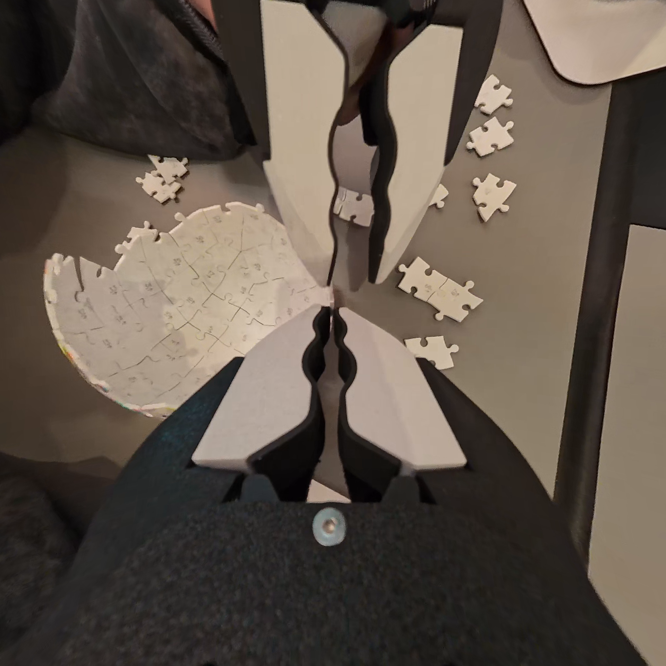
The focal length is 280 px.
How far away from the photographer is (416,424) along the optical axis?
0.072 metres

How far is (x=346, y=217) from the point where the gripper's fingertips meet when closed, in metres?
0.126

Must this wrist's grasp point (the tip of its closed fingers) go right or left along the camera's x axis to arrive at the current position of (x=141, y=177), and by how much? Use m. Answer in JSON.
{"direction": "left", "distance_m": 0.185}

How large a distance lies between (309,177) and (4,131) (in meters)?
0.412

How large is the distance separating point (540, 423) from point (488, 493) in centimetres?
17.0

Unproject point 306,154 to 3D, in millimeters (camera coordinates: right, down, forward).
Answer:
(-10, -65, 101)

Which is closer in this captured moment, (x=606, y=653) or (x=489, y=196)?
(x=606, y=653)

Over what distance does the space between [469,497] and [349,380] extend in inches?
1.88

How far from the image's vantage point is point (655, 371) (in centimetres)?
18.5

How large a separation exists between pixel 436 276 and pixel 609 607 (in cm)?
22.6

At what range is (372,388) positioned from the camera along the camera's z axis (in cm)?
8.3

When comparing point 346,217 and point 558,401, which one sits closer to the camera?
point 558,401

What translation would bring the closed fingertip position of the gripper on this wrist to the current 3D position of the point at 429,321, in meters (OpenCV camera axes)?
(0.074, 0.002, 0.068)

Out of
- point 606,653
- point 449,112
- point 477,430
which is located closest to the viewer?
point 606,653

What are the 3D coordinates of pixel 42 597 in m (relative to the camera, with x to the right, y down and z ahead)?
(-0.191, 0.173, 0.183)

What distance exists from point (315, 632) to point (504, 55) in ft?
1.271

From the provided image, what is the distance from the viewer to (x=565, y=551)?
0.050 metres

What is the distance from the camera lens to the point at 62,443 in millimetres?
227

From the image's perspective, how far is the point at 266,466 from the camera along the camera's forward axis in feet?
0.210

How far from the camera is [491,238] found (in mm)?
217

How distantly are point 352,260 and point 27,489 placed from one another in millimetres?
309

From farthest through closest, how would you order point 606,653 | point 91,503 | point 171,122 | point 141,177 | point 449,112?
point 141,177 > point 171,122 > point 91,503 > point 449,112 > point 606,653

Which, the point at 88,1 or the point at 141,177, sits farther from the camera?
the point at 141,177

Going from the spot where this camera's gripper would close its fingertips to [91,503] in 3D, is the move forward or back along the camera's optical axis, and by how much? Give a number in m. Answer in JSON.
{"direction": "forward", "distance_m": 0.071}

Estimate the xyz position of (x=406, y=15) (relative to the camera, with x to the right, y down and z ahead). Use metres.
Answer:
(0.025, -0.106, 0.093)

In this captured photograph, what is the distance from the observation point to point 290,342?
0.329ft

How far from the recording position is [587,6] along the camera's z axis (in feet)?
0.795
